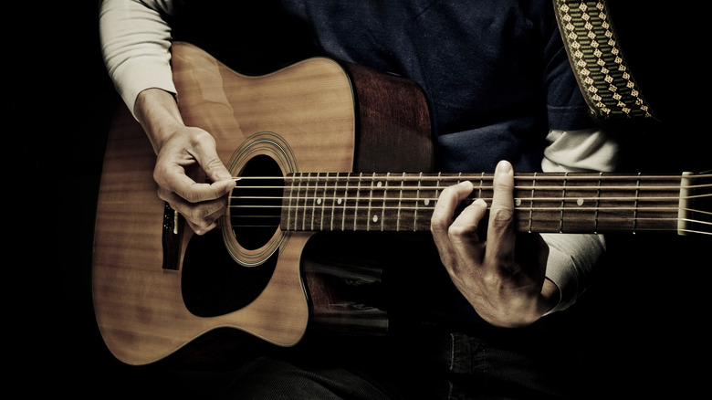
> the guitar neck how wide
(Unit: cm) Roughly is fine. Number only.
5
> Tell me the distance between the camera and the guitar neck. (Unit: cm) Roughly is fine. Number only.
56
> distance from the guitar bridge at (x=172, y=237) to the guitar neck at (x=528, y=195)? (Unit: cm) Roughly is fine. Number only.
46
> Between the acoustic guitar and the guitar bridge, which is nearer the lens?
acoustic guitar
